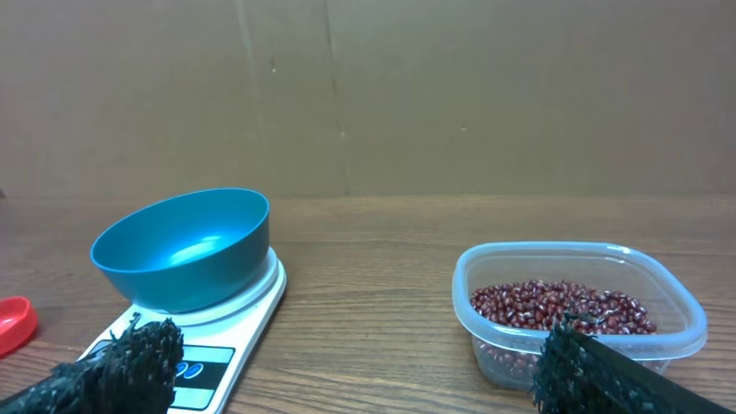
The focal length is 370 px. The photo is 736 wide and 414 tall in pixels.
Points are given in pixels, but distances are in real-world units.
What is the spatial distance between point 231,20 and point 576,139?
1.776ft

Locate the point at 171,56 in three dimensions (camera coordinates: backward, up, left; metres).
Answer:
(-0.609, 0.243, 0.317)

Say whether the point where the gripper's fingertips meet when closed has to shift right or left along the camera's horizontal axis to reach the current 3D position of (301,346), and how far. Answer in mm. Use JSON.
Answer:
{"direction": "left", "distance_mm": 58}

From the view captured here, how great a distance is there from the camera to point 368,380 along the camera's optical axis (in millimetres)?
305

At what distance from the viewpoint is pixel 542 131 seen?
0.54m

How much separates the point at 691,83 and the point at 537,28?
20.9 cm

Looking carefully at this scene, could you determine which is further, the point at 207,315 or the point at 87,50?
the point at 87,50

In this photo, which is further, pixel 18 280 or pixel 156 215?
pixel 18 280

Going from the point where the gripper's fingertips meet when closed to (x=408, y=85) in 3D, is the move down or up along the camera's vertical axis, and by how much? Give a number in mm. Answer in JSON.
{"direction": "up", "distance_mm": 211}

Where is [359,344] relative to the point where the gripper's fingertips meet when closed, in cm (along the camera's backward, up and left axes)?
(-24.7, -9.3, 0.5)

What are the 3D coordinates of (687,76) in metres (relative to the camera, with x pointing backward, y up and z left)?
(-0.476, 0.165, -0.414)

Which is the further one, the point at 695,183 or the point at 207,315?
the point at 695,183

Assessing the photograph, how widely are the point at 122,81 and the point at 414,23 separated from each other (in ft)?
1.68

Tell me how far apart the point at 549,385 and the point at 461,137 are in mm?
509

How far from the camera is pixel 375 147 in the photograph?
1.986ft

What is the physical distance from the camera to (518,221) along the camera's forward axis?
51.4cm

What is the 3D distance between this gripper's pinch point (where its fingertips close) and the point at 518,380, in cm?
22.7

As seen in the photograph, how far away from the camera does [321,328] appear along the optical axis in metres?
0.36

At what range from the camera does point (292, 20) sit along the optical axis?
546 mm

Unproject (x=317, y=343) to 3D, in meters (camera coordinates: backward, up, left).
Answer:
(-0.348, -0.129, 0.044)

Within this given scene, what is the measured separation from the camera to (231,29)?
22.41 inches

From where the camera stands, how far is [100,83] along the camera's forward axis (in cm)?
66.0

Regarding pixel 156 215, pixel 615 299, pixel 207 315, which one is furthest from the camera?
pixel 156 215

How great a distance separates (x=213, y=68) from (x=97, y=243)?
0.36 metres

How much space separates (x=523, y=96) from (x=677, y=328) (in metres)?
0.36

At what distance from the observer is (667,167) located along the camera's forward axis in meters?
0.53

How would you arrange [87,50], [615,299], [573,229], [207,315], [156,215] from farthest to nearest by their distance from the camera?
[87,50] > [573,229] > [156,215] > [207,315] > [615,299]
